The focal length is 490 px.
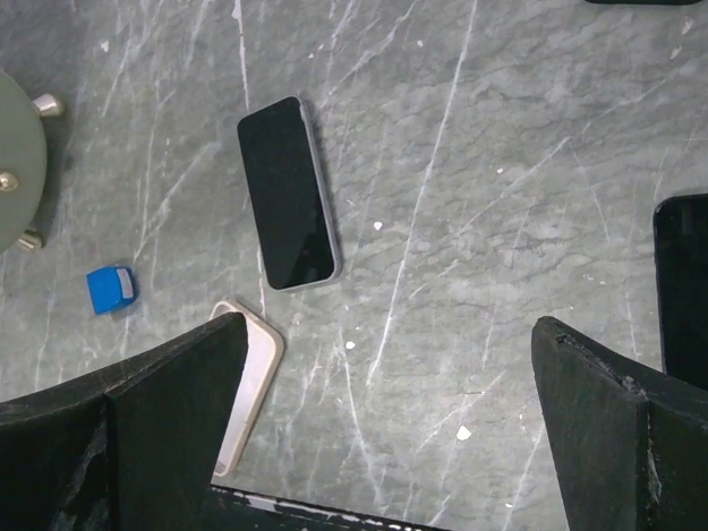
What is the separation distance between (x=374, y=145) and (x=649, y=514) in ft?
1.041

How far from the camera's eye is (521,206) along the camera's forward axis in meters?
0.307

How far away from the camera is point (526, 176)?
304 mm

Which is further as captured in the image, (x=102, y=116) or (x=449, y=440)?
(x=102, y=116)

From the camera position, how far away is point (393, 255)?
1.175 feet

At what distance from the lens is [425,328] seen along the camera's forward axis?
0.348 meters

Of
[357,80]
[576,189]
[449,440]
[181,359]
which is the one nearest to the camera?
[181,359]

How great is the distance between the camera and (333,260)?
377 millimetres

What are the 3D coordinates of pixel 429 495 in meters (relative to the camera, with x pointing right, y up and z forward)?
(0.056, -0.167, 0.354)

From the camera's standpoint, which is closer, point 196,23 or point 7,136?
point 196,23

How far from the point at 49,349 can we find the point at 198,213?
0.292m

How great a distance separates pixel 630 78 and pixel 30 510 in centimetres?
31.8

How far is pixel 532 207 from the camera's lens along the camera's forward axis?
30.3 centimetres

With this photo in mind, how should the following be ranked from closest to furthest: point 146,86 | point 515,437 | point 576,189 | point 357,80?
point 576,189 < point 515,437 < point 357,80 < point 146,86

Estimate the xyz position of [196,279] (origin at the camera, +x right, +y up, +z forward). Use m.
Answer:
(-0.143, -0.012, 0.469)

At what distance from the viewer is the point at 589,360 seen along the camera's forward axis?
0.098 meters

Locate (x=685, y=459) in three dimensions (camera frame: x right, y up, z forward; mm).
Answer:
(45, -27, 63)

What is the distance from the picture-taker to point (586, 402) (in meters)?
0.099

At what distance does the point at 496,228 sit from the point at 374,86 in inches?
5.47

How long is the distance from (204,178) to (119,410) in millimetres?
391

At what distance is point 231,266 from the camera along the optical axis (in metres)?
0.444

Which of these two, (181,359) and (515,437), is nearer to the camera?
(181,359)

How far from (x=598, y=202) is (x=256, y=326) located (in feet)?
0.919
